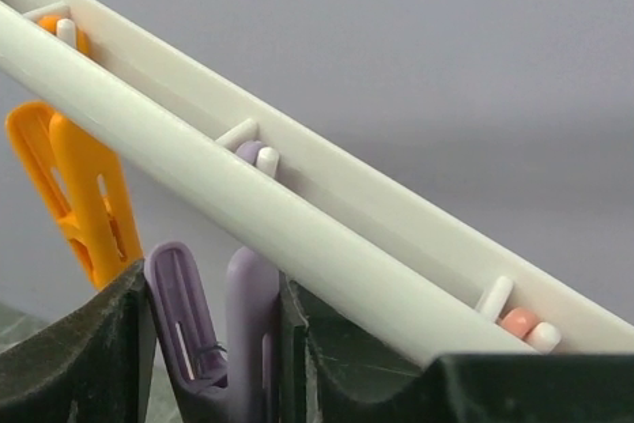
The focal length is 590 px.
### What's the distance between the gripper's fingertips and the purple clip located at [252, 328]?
around 3.4 centimetres

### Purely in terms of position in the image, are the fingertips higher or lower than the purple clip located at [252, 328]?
higher

